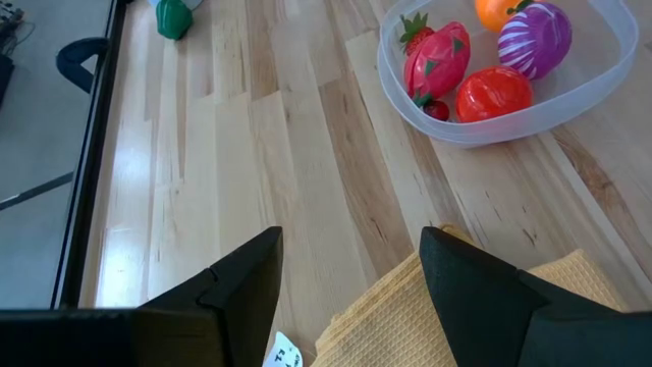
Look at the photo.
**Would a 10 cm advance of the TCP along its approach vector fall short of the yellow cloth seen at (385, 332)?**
no

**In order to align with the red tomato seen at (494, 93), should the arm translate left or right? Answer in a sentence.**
Relative to the gripper, the red tomato seen at (494, 93) is on the right.

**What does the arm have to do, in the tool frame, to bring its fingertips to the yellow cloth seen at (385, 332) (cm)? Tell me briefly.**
Shift 2.7 cm right, 10.7 cm down and 7.3 cm forward.

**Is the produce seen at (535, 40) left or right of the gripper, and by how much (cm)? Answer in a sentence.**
Centering the tool tip on the produce seen at (535, 40) calls for a sideways translation of 14.4 cm right.

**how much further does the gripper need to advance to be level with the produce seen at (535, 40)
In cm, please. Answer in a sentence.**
Counting only the direction the gripper points, the produce seen at (535, 40) is ahead of the jaw tips by 17.2 cm.

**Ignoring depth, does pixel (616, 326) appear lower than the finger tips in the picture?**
Yes.

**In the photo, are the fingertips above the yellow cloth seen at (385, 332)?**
Yes.

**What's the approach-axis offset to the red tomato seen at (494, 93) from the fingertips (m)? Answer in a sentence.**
For the fingertips to be even with the red tomato seen at (494, 93), the arm must advance 0.164 m.

